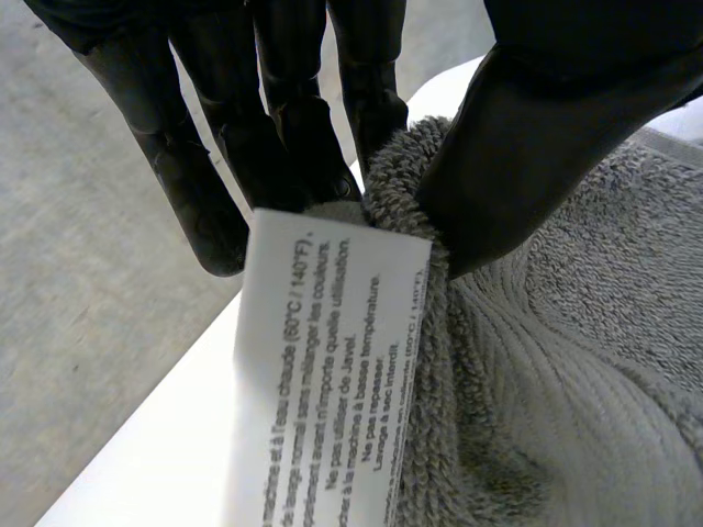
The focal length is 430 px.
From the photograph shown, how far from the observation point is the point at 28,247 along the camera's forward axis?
20.75 inches

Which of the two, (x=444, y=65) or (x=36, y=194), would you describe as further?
(x=444, y=65)

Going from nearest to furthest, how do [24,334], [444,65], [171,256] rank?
[24,334], [171,256], [444,65]

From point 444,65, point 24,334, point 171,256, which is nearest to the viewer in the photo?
point 24,334

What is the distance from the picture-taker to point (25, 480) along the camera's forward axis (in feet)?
1.751

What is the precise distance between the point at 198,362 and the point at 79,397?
154 mm

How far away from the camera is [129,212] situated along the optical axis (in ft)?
1.954

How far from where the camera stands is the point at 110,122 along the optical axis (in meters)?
0.578

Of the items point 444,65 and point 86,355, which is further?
point 444,65

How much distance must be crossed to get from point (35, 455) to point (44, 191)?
0.333 meters

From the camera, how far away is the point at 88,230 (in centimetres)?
56.7

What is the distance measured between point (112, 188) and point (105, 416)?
31.3 centimetres

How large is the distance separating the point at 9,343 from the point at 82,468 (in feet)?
0.632

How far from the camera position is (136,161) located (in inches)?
23.60

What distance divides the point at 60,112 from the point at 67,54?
75 mm

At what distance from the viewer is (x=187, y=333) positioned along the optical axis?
65.1cm

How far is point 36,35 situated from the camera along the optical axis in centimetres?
52.4

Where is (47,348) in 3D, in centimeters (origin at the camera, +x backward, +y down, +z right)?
(-54.3, 10.4, -38.7)

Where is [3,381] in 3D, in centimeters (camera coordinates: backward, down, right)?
(-51.7, 13.9, -42.2)

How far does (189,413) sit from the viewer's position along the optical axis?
528 mm

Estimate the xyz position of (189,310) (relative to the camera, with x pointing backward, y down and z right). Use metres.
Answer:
(-0.652, 0.065, -0.247)

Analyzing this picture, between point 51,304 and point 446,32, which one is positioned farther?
point 446,32

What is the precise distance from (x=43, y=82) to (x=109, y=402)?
1.386 feet
